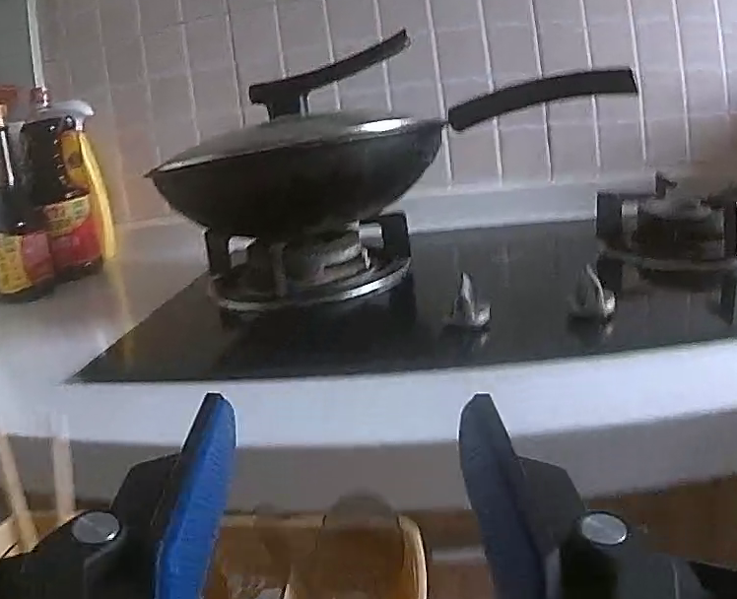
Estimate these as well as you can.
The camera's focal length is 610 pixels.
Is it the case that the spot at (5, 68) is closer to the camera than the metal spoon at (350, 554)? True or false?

False

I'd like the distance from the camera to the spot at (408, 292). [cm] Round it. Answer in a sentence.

The depth of the spot at (408, 292) is 58cm.

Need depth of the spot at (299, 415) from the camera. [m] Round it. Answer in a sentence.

Looking through the camera, the spot at (299, 415) is about 0.38m away.

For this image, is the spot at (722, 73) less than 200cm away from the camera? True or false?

True

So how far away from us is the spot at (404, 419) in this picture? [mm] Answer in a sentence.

The spot at (404, 419) is at a depth of 362mm.

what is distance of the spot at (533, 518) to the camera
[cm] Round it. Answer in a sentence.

From the viewpoint of this photo, the spot at (533, 518) is 8cm away.

